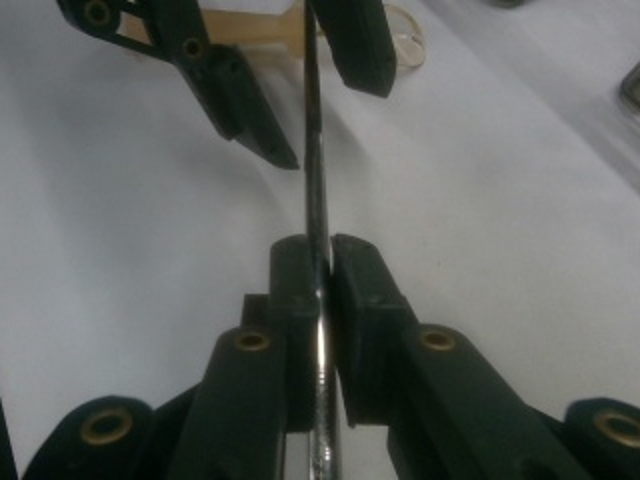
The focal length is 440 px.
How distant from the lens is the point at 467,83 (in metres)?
0.181

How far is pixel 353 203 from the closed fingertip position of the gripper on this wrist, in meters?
0.050

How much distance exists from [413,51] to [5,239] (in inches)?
6.96

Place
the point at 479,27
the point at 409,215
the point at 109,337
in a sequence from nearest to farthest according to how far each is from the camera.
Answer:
1. the point at 109,337
2. the point at 409,215
3. the point at 479,27

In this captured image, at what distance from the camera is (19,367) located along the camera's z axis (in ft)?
0.424

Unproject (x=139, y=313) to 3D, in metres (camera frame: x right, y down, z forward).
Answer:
(-0.059, 0.024, 0.138)

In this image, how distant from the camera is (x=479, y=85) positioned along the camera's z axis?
181 millimetres

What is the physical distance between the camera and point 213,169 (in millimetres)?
161

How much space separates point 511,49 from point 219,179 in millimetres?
134

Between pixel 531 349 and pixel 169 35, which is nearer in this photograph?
pixel 169 35

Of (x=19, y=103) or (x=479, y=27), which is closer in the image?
(x=19, y=103)

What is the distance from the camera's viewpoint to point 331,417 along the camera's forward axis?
0.260ft

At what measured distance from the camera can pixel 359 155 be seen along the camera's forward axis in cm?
16.5

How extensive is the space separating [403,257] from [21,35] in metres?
0.197

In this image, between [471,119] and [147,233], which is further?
[471,119]

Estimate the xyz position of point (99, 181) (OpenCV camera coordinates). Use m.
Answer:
(-0.084, -0.022, 0.158)

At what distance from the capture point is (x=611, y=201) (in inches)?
6.31

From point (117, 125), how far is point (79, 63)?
0.041 metres

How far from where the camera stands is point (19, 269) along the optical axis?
0.468ft

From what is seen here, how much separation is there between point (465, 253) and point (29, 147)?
0.557 ft

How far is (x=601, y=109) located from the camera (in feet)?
0.581

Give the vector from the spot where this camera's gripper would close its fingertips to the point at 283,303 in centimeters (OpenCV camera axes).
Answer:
(-0.5, 0.4, -3.6)

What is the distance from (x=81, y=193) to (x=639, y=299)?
193 mm

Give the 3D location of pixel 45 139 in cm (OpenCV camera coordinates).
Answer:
(-11.1, -4.1, 16.5)

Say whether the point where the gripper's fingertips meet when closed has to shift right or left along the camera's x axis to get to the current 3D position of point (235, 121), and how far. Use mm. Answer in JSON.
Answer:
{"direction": "left", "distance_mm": 24}

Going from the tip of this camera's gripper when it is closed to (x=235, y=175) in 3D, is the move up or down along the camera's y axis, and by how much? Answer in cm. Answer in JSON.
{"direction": "up", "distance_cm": 3.1}

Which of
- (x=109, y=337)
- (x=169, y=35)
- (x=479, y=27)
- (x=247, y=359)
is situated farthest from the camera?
(x=479, y=27)
